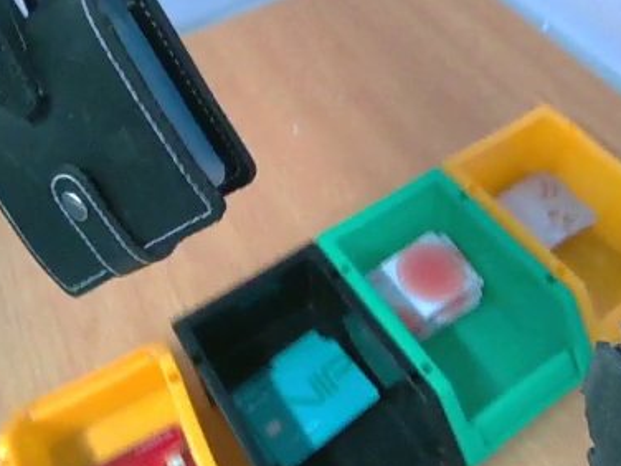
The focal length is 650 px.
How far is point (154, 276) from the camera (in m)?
0.56
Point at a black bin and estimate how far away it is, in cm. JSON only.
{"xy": [397, 453], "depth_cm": 45.3}
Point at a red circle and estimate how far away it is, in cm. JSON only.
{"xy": [430, 268], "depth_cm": 50.9}
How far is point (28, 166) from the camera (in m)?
0.21
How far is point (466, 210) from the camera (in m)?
0.50
